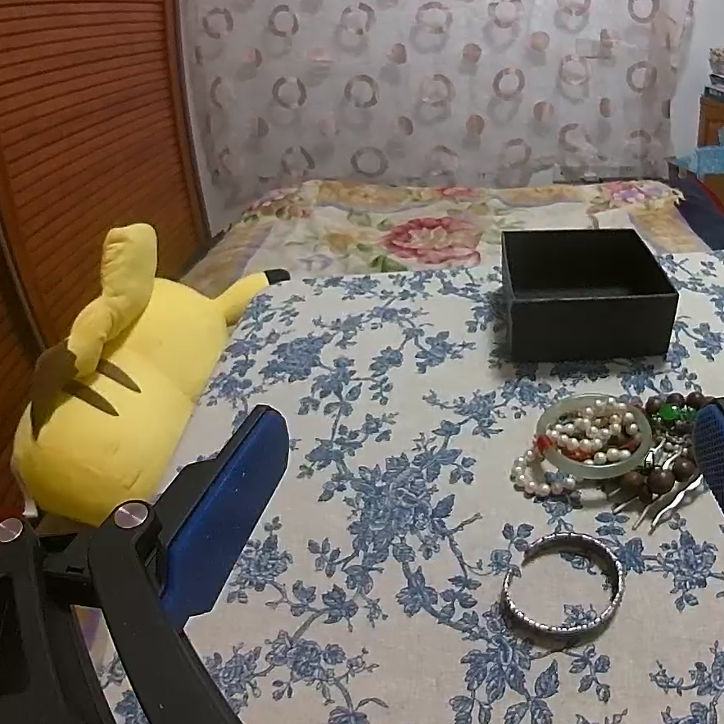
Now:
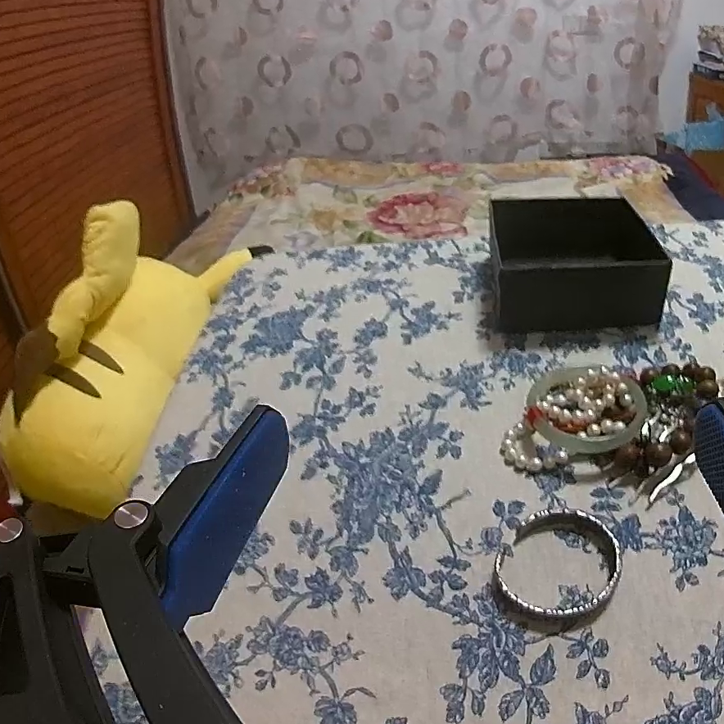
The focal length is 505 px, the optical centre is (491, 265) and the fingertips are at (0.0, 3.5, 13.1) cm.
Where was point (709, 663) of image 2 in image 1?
[706, 679]
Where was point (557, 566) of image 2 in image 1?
[562, 587]
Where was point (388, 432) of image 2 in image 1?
[403, 458]
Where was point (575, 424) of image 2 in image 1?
[583, 452]
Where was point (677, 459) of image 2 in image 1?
[680, 486]
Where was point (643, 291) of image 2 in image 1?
[651, 322]
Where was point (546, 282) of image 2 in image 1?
[557, 313]
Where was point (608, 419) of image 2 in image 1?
[614, 448]
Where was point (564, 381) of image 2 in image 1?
[573, 410]
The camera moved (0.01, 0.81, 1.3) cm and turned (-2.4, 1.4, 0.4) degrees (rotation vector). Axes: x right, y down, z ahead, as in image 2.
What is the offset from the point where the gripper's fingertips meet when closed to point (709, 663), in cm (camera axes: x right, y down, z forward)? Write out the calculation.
Same point in image 1: (706, 679)
Lens distortion: too large to triangulate
Estimated depth ≈ 15.4 cm
Right of the camera ≈ 9.6 cm
Down from the camera ≈ 17.5 cm
Offset = (right, down, depth) - fingertips = (9.6, 17.5, 15.4) - (0.0, 3.5, 13.1) = (9.6, 14.0, 2.3) cm
Would closing now pinch that exact spot? no
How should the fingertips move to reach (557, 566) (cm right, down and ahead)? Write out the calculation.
Same point in image 1: (562, 587)
Lens distortion: too large to triangulate
Estimated depth ≈ 21.0 cm
Right of the camera ≈ 3.2 cm
Down from the camera ≈ 14.5 cm
Offset = (right, down, depth) - fingertips = (3.2, 14.5, 21.0) - (0.0, 3.5, 13.1) = (3.2, 11.0, 7.9) cm
Would closing now pinch that exact spot? no
